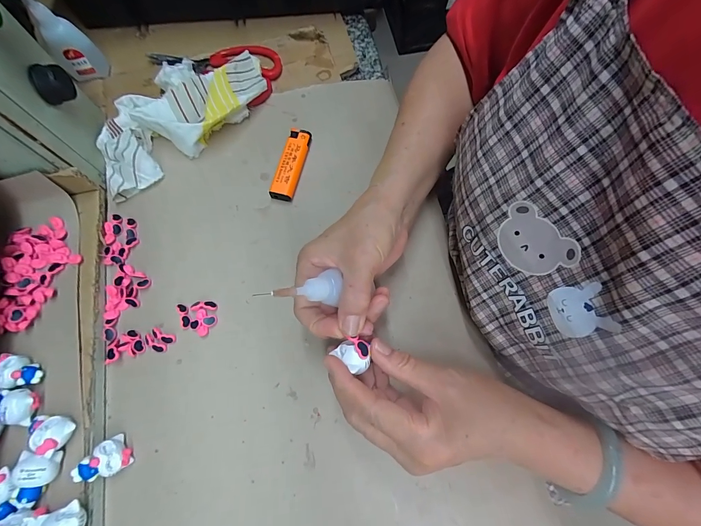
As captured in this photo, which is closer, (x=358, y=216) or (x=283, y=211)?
(x=358, y=216)

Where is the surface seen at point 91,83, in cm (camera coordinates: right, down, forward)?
(-31.9, -22.1, 40.5)

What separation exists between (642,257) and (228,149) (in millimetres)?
361

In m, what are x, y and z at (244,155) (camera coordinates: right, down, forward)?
(-0.115, -0.117, 0.356)

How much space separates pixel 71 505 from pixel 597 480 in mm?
364

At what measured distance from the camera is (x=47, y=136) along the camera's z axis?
290mm

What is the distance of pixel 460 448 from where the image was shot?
0.198m

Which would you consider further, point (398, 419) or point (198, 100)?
point (198, 100)

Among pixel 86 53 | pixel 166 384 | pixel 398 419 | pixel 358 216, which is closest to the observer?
pixel 398 419

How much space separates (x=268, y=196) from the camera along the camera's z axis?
340 mm

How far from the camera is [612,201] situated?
0.575ft

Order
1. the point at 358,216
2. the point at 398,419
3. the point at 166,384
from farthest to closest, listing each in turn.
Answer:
the point at 166,384 → the point at 358,216 → the point at 398,419

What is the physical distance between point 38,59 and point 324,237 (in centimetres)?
30.4

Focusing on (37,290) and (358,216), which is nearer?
(358,216)

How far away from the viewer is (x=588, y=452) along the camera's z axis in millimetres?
220

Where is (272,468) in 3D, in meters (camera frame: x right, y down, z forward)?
(-0.062, 0.164, 0.263)

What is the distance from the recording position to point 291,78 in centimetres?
39.1

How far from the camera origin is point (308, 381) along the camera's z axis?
283mm

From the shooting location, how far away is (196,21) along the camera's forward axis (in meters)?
0.438

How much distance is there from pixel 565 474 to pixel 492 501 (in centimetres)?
6.3

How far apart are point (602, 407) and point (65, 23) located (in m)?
0.606

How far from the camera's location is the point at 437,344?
0.293 meters

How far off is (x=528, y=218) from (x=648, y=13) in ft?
0.361
